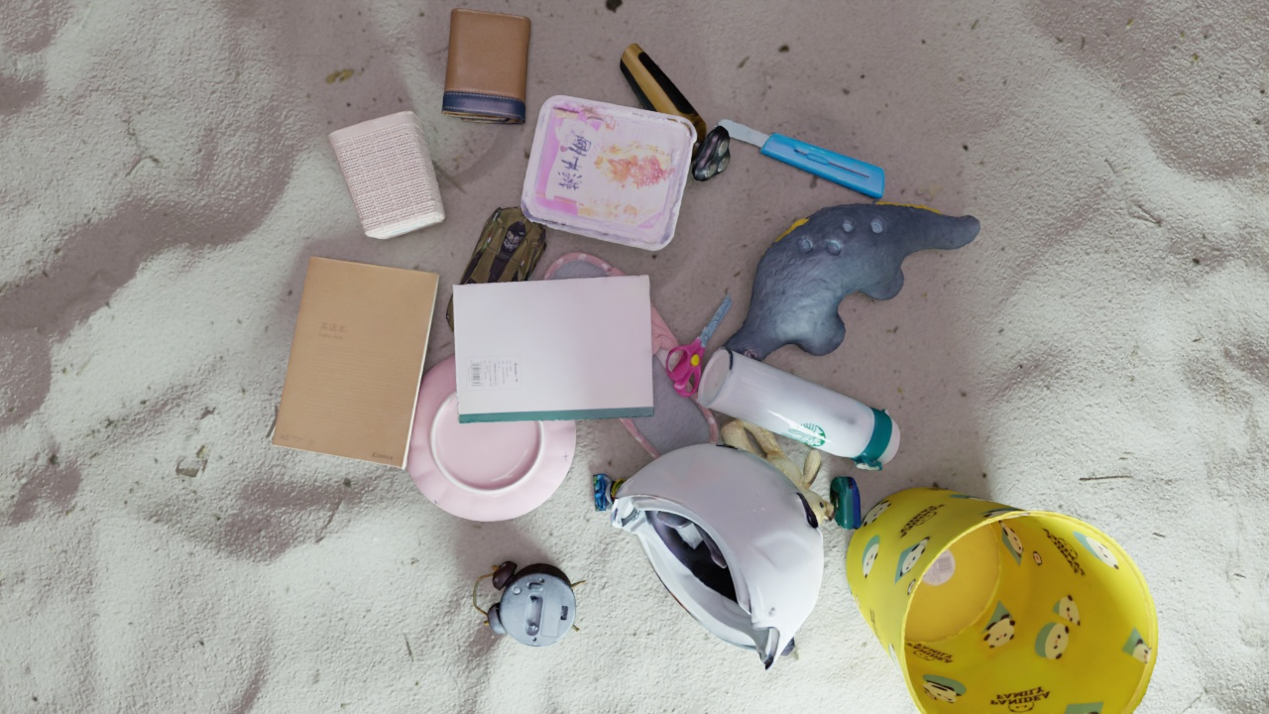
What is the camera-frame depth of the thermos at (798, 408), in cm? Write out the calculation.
Edges: (703, 373), (898, 449)
True span across the view: about 22.5 cm
Apparent span = sqrt((898 - 703)^2 + (449 - 373)^2) = 209 px
Focal length: about 910 px
Depth = focal length * true span / apparent span = 910 * 22.5 / 209 = 98.0 cm
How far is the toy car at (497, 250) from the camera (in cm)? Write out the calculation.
Edges: (459, 282), (544, 227)
True span across the view: about 11.0 cm
Apparent span = sqrt((544 - 459)^2 + (282 - 227)^2) = 101 px
Depth = focal length * true span / apparent span = 910 * 11.0 / 101 = 99.1 cm
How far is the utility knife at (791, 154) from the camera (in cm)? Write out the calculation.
Edges: (717, 123), (885, 186)
True span across the view: about 19.8 cm
Apparent span = sqrt((885 - 717)^2 + (186 - 123)^2) = 179 px
Depth = focal length * true span / apparent span = 910 * 19.8 / 179 = 100.7 cm
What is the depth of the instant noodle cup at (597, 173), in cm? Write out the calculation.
Edges: (530, 154), (685, 187)
True span across the view: about 16.8 cm
Apparent span = sqrt((685 - 530)^2 + (187 - 154)^2) = 158 px
Depth = focal length * true span / apparent span = 910 * 16.8 / 158 = 96.8 cm
